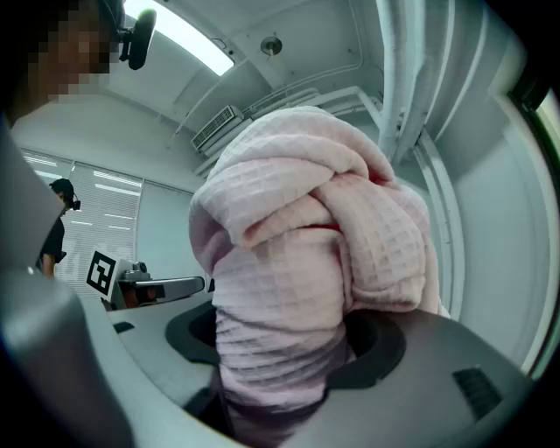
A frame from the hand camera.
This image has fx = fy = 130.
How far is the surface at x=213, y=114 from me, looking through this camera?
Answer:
155 cm
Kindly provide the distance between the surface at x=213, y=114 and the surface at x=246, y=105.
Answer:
58 cm
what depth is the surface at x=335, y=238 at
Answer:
6 cm
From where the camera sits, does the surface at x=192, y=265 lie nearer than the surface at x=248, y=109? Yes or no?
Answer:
no
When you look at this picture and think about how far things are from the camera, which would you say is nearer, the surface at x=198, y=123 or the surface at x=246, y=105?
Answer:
the surface at x=246, y=105
